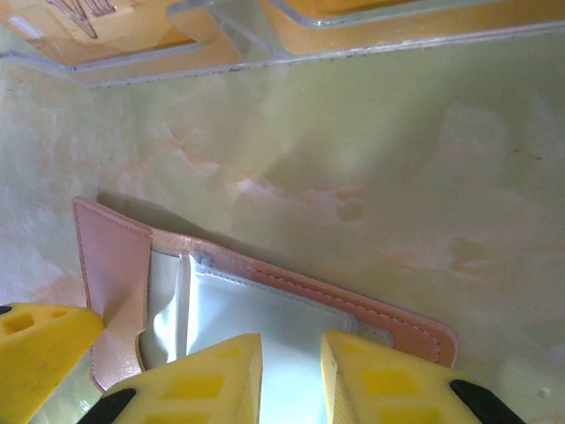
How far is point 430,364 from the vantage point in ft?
0.23

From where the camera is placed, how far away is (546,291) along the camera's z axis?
0.07 metres

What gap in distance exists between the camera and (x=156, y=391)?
63 millimetres

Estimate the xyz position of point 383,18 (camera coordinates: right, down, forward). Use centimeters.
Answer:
(2.0, -4.0, 6.9)

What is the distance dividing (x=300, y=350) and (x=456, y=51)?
87 mm

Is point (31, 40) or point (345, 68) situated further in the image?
point (31, 40)

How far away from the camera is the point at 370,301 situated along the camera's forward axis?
9.0 cm

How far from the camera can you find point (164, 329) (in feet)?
0.46

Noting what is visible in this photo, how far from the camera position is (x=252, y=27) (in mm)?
83

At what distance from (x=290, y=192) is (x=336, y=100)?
0.093ft

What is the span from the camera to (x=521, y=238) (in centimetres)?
7.1

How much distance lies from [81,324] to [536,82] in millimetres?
179

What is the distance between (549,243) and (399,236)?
0.097 ft

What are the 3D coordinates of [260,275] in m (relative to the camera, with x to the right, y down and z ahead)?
(-0.007, 0.019, 0.107)

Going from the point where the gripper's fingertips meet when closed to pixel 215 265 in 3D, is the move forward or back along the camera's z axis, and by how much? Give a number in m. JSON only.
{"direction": "forward", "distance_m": 0.023}

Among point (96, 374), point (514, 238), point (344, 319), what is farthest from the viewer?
point (96, 374)

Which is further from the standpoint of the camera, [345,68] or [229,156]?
[229,156]

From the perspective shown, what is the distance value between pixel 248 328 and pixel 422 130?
78 millimetres

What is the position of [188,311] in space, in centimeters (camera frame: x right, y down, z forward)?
(-3.6, 3.7, 12.8)

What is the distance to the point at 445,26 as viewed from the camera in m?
0.07

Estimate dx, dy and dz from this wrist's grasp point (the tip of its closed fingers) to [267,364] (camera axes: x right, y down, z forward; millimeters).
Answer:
(-7, 12, 16)

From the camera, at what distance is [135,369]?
0.16m

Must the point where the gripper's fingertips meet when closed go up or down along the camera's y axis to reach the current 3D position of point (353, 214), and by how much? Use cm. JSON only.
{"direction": "up", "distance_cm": 3.6}

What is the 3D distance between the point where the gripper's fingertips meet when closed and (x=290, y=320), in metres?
0.01

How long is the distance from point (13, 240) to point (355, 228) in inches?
9.07

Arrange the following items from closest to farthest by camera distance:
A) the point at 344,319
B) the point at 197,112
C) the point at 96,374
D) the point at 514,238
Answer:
the point at 514,238
the point at 344,319
the point at 197,112
the point at 96,374

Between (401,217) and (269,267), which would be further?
(269,267)
